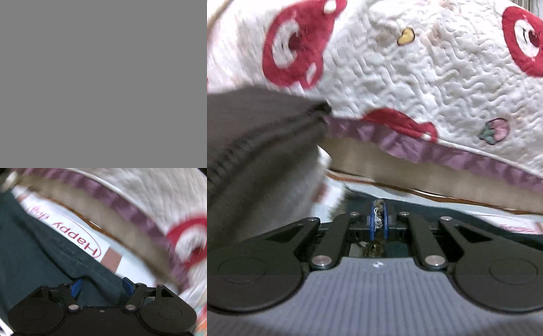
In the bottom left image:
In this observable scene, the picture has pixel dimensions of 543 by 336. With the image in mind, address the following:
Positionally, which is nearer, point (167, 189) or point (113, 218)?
point (167, 189)

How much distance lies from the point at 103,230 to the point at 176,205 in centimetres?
22.4

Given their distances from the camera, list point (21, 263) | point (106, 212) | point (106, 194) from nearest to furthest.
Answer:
point (21, 263) → point (106, 194) → point (106, 212)

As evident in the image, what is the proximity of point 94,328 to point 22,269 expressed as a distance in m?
0.150

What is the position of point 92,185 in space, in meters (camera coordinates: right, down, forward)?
(-0.026, -0.194, 0.206)

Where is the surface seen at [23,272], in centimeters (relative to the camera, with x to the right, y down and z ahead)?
(-12.9, 2.4, 11.7)

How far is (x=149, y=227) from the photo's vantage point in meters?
0.227

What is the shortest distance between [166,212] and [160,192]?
53 millimetres

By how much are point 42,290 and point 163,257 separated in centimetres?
32.5

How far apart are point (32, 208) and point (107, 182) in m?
0.239

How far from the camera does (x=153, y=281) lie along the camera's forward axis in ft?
0.853

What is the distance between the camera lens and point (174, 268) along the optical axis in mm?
226

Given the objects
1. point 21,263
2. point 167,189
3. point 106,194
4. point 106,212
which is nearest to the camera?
point 21,263

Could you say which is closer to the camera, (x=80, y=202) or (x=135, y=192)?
(x=135, y=192)

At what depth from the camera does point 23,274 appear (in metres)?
0.115

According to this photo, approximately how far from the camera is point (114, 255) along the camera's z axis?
0.247m

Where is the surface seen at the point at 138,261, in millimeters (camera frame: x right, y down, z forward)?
(106, 12, 273)

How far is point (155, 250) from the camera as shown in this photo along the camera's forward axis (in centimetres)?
27.2

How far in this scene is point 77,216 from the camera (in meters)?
0.271

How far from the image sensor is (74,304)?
0.199 feet

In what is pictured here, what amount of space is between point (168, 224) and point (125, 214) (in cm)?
12.0

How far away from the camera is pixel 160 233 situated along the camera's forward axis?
0.218 meters

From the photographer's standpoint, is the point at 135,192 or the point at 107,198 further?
the point at 107,198
